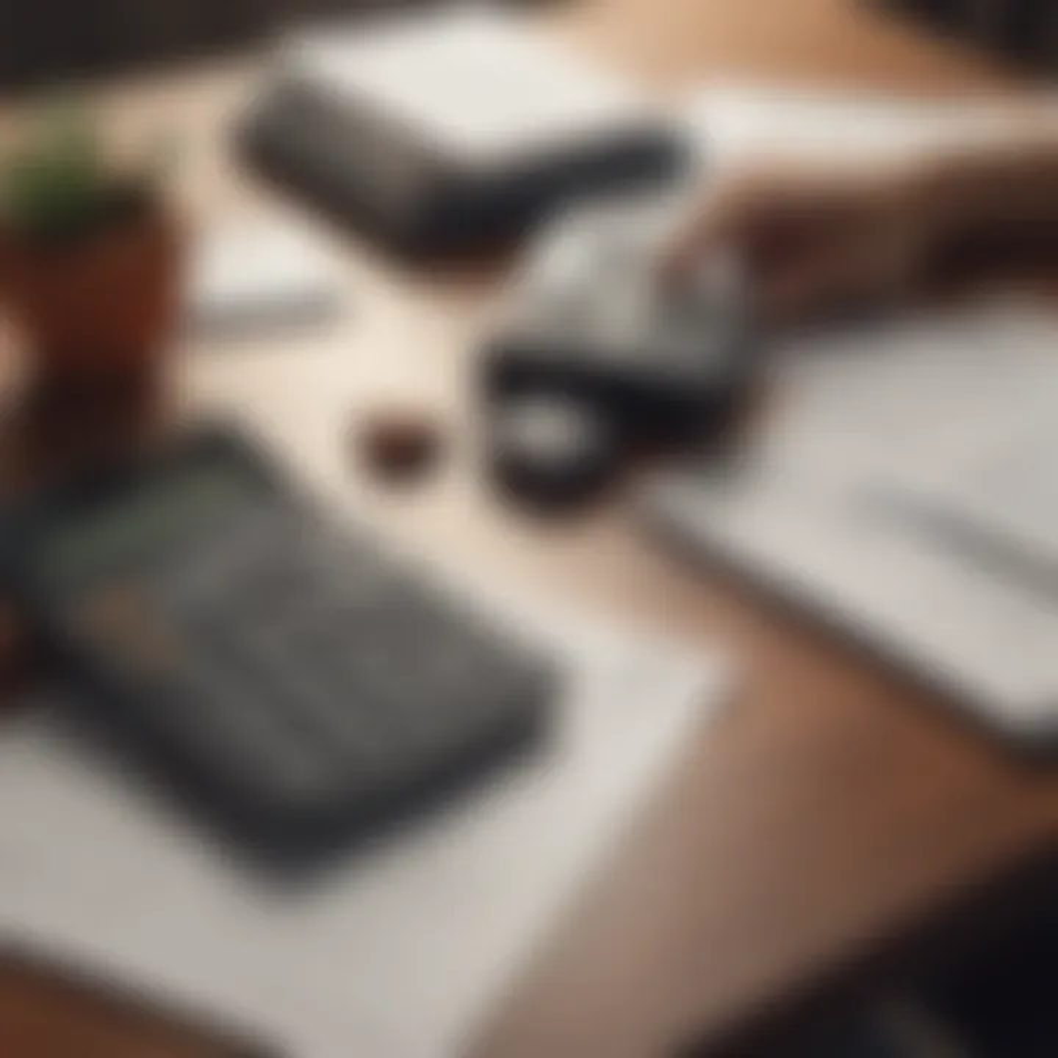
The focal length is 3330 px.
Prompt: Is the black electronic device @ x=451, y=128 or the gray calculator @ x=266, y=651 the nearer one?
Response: the gray calculator

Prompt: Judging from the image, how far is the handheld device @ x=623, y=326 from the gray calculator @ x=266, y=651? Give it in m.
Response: 0.26 metres

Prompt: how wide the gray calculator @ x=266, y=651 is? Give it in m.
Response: 0.10 metres

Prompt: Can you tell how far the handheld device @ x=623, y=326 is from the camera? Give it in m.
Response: 1.26 metres

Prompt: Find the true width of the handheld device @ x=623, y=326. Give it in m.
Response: 0.10 metres

